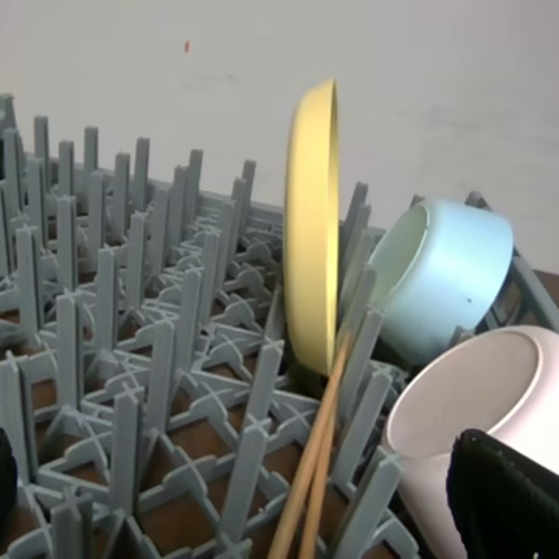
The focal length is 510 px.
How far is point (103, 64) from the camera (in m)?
0.58
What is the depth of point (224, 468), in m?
0.28
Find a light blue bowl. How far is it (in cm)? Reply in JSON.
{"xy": [441, 258], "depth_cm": 30.5}
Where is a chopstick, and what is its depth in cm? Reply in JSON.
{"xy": [323, 424], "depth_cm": 27.1}
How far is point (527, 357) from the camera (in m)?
0.21
